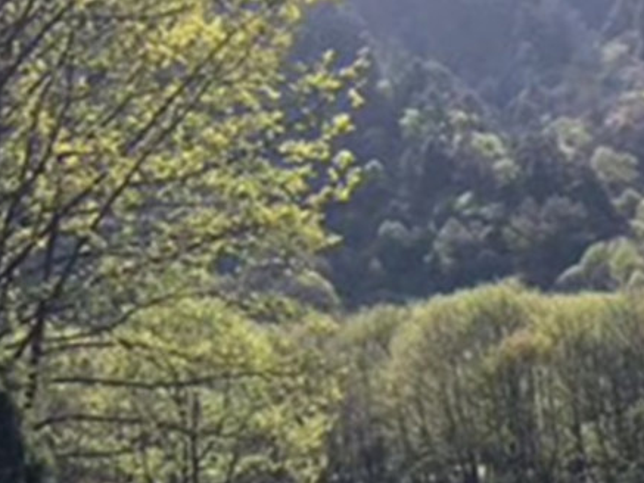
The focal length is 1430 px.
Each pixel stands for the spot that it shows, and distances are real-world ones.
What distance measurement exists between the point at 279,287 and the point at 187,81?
454 centimetres

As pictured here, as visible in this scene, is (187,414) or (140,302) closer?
(140,302)

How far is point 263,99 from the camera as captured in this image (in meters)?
23.5

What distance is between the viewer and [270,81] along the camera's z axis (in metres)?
22.4

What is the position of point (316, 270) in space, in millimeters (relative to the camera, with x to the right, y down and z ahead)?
(-93, 483, 23889)

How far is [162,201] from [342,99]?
3619 mm

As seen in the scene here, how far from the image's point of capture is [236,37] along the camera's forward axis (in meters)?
21.4

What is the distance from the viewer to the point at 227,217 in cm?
2129

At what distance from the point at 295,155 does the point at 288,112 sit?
0.98 m

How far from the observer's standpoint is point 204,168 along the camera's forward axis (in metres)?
21.6

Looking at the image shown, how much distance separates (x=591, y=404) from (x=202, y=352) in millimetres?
57178

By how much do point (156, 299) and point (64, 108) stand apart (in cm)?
314

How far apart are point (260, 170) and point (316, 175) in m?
1.12

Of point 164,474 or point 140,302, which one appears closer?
point 140,302

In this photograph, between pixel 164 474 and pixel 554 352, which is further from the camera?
pixel 554 352

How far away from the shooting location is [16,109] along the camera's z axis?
73.4ft

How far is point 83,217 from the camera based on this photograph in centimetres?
2141

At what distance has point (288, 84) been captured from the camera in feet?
74.6

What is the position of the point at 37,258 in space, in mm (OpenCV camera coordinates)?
(-4554, 275, 23141)

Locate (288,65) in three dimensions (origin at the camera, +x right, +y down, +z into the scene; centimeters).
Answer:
(-54, -285, 2320)

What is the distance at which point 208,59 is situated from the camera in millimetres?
21504

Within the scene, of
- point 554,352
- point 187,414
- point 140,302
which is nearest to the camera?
point 140,302

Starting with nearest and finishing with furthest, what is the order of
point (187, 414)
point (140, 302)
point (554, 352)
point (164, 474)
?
point (140, 302) → point (187, 414) → point (164, 474) → point (554, 352)
